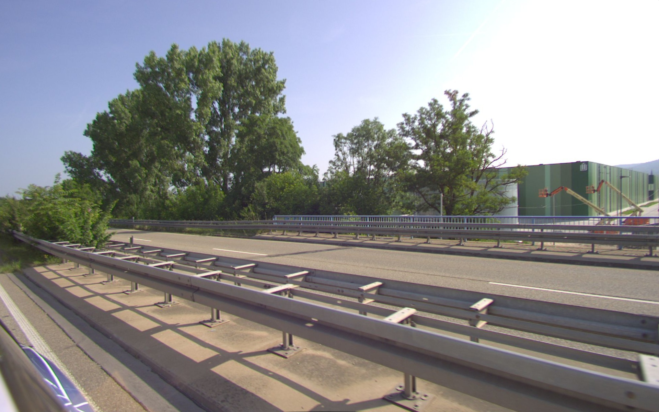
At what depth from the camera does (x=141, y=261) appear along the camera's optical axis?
1295cm

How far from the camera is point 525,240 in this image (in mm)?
11367

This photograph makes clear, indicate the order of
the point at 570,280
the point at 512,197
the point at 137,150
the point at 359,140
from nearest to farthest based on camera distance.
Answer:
the point at 570,280
the point at 512,197
the point at 359,140
the point at 137,150

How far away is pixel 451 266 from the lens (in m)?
10.3

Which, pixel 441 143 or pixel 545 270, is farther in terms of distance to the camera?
pixel 441 143

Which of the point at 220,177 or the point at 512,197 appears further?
the point at 220,177

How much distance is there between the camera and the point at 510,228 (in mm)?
11884

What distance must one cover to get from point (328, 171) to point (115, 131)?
1892 inches

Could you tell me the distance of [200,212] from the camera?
3668 cm

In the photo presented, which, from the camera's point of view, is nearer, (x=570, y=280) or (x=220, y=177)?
(x=570, y=280)

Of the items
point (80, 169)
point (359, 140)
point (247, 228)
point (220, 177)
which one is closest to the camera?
point (247, 228)

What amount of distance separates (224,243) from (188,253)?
470 centimetres

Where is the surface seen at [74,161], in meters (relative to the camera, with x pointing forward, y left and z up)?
(77.23, 56.40, 9.51)

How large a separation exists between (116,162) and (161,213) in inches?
1387

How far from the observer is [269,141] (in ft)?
124

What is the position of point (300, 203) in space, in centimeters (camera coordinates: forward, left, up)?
(2538, 179, 7)

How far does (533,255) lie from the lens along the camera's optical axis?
10.8m

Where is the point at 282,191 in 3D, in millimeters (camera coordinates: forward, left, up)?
(27528, 3319, 1060)

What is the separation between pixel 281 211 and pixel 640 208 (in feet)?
207

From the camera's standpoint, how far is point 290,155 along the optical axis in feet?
109

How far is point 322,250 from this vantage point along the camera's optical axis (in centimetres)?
1505

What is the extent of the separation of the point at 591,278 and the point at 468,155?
38.3ft

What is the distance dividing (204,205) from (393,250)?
1042 inches
